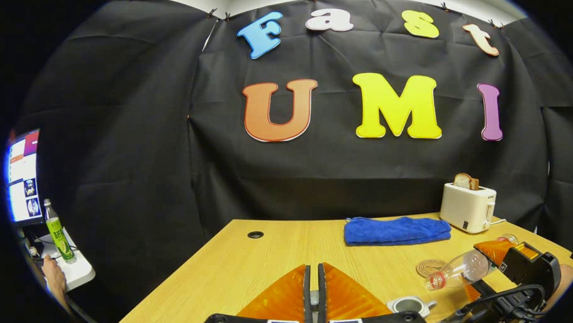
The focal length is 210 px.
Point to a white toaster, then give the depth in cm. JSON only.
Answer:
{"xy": [468, 206], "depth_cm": 41.2}

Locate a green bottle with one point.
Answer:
(59, 233)

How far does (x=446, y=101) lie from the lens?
22.58 inches

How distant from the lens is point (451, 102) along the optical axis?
0.565 m

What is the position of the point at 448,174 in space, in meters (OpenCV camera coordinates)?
(0.603, 0.039, 0.576)

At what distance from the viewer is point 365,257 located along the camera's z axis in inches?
16.04

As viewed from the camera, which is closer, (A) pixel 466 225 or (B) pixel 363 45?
(A) pixel 466 225

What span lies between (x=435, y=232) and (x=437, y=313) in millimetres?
326

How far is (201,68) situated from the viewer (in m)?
0.823

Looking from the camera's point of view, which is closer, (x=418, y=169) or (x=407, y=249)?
(x=407, y=249)

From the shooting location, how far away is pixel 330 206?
696 mm

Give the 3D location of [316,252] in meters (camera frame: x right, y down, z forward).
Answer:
(0.070, 0.263, 0.458)

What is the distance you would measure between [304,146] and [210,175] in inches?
16.45

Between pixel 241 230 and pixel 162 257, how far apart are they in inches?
14.97

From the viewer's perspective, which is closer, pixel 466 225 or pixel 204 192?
pixel 466 225

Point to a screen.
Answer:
(23, 176)

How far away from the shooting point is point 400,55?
0.636 m

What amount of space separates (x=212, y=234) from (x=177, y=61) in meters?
0.906

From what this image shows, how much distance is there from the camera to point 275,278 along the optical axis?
1.145 feet

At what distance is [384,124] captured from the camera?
65.4 cm
